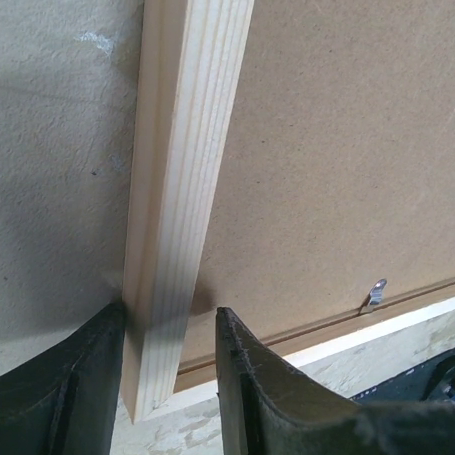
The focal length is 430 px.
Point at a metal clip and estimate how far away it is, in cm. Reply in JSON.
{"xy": [375, 294], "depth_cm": 20.6}
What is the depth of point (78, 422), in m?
0.085
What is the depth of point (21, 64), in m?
0.089
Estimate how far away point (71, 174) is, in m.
0.110
